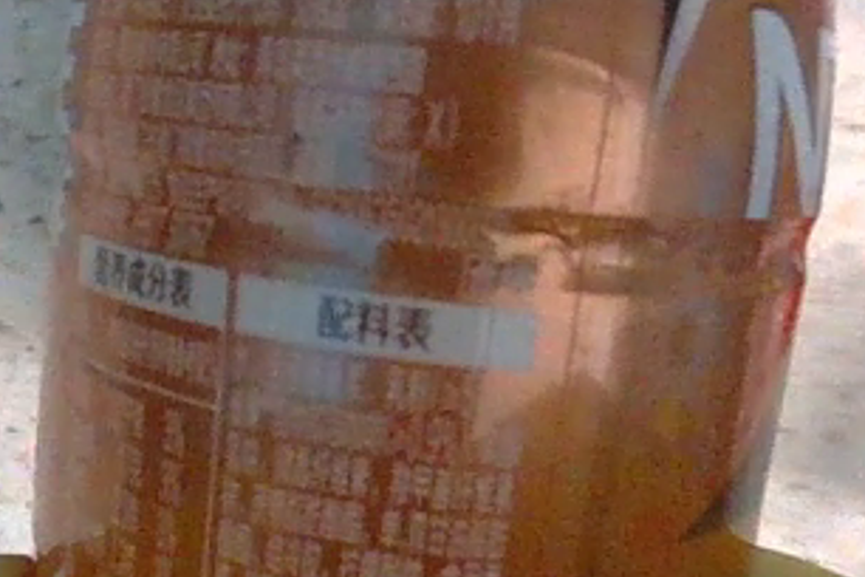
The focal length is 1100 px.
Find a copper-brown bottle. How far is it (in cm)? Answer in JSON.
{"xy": [450, 89], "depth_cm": 6.6}
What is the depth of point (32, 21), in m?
0.13
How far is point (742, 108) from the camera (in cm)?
7.1
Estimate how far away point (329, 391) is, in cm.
6.8
